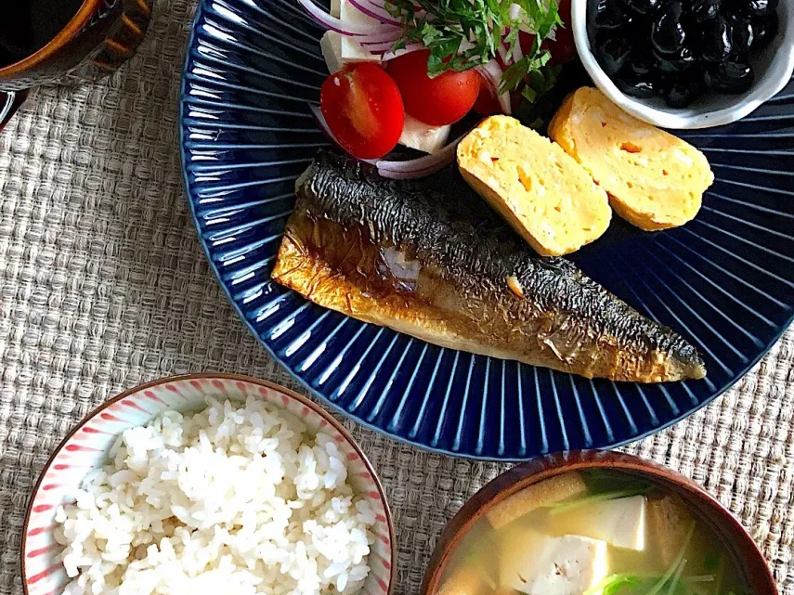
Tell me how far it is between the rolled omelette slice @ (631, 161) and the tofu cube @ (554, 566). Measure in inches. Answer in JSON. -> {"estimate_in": 5.4}
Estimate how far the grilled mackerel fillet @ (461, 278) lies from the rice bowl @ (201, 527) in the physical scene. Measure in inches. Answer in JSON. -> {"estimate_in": 4.6}
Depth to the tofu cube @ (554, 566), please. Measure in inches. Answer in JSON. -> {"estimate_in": 18.3}
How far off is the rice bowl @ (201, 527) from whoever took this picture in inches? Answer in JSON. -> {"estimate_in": 18.0}
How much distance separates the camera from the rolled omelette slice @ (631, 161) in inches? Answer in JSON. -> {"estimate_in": 18.6}
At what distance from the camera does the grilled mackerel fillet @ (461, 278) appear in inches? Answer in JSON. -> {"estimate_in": 18.7}
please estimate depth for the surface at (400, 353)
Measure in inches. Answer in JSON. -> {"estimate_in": 19.0}
